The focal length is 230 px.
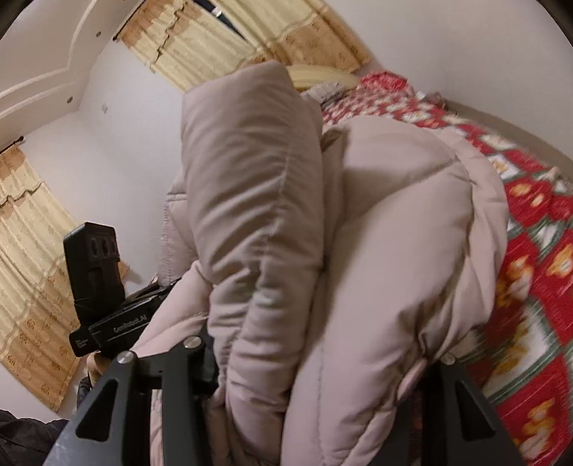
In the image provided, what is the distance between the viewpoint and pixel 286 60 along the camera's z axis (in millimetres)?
1456

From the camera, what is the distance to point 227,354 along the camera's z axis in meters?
0.070

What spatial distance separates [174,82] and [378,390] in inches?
89.21

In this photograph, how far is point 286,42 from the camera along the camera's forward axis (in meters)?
1.345

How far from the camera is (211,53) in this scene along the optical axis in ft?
4.621

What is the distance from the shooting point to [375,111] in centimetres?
70.5

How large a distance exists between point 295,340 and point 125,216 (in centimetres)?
240.7

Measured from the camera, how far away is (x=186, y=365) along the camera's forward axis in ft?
0.219

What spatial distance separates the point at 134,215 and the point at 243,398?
2.451 meters

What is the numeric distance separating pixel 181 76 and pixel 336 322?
7.257ft

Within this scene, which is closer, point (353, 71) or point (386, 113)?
point (386, 113)

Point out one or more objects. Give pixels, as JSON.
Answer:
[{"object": "jacket", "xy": [367, 247]}]

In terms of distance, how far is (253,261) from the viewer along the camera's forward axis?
0.073 m

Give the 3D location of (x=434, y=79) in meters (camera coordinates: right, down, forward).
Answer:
(1.264, -1.322, 1.344)

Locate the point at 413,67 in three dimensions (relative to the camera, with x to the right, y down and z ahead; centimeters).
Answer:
(105.7, -138.5, 133.6)

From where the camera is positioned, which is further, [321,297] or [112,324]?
[112,324]

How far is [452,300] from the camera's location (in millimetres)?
59

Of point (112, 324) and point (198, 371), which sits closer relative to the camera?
point (198, 371)
